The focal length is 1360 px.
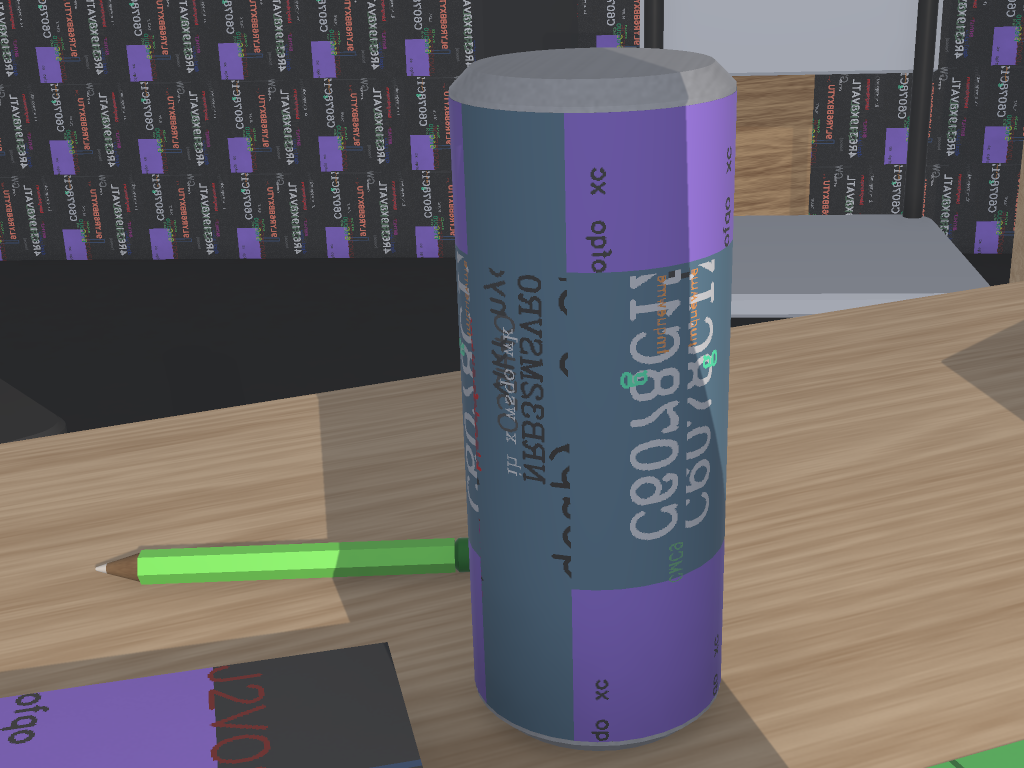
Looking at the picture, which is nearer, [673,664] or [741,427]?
[673,664]

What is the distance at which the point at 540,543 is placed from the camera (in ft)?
0.85

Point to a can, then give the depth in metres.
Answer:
(595, 384), 0.244 metres

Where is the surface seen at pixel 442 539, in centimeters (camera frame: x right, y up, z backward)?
(-1.8, -4.0, -34.8)

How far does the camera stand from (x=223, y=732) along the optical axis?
0.836 feet

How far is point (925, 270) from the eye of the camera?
5.685ft

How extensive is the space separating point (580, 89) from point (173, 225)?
11.769 feet

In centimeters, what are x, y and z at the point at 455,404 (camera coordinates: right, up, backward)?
(-1.9, -0.7, -46.1)

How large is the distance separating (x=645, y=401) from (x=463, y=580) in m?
0.12

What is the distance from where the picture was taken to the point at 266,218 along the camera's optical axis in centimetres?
364.5

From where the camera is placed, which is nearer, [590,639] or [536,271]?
[536,271]

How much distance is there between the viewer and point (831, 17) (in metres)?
1.91

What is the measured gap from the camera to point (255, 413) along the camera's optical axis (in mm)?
458

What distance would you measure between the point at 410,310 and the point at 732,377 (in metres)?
2.75

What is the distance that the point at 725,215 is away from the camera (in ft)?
0.81

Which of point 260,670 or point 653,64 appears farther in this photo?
point 260,670

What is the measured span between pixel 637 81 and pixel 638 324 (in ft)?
0.14

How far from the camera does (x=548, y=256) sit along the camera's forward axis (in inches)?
9.34
